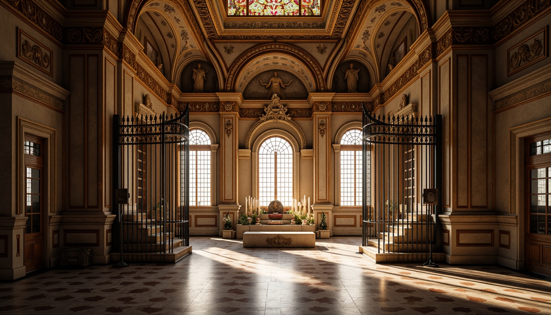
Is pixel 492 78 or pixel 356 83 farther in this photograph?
pixel 356 83

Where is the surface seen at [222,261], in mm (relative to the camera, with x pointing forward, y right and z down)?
(10016, -1210, 2397)

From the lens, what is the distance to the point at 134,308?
227 inches

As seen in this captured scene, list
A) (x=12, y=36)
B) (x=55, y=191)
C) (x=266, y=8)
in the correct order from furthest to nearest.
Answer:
(x=266, y=8)
(x=55, y=191)
(x=12, y=36)

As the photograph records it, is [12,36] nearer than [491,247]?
Yes

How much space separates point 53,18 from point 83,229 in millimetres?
4506

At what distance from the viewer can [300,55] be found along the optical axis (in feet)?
55.6

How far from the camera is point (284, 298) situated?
633cm

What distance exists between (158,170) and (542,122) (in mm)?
10835

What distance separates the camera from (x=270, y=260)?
1028 cm

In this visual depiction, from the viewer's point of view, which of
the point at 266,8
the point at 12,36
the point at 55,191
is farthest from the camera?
the point at 266,8

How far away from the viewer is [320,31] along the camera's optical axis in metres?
16.4

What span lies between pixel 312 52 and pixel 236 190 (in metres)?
6.11

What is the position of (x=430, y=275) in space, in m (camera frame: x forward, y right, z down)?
(8.09, 2.87, 2.20)

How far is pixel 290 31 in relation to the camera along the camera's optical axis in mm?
16422

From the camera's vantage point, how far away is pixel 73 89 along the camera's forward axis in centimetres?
959

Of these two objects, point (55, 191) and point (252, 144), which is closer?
point (55, 191)

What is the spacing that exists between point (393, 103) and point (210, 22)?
695 centimetres

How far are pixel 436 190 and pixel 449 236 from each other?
1.08 metres

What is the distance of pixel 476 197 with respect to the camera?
941cm

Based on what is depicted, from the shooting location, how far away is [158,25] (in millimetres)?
14492

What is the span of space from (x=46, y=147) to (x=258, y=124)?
9.76 meters

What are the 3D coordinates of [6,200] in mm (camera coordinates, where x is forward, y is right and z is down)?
(7621, -4698, 749)
